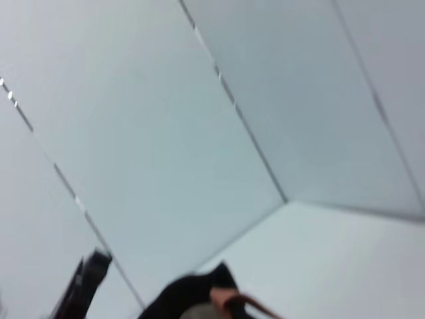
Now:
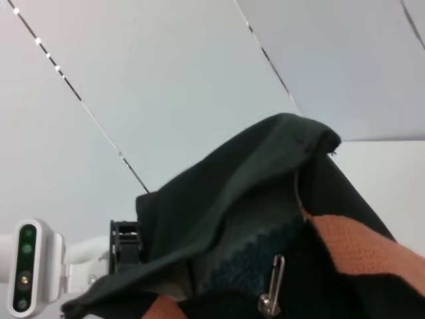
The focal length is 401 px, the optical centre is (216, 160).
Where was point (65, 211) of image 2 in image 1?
[15, 263]
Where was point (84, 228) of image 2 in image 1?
[34, 283]
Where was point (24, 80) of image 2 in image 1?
out of view
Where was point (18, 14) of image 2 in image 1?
out of view
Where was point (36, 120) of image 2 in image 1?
out of view
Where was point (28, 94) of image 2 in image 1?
out of view
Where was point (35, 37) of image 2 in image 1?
out of view
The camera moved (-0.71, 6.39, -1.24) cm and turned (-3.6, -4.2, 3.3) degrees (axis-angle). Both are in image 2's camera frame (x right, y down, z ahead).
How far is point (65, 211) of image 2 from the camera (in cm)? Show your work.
Same point in image 1: (15, 263)
Lens distortion: small
Corrected for the turn = (15, 263) rotated by (3.6, 4.2, -3.3) degrees = (58, 244)
Shift in y = 244 - 211 = 33 px
Pixels from centre = 244 - 160 = 84 px
Depth = (focal length · move down - pixels from centre · move ahead) / shift = (401 · 6.39 - 84 · (-1.24)) / 33 = (2562.39 - (-104.16)) / 33 = 2666.55 / 33 = 80.8 cm
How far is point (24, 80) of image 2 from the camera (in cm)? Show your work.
Same point in image 1: out of view, so can't triangulate
Depth by eye ≈ 79.2 cm
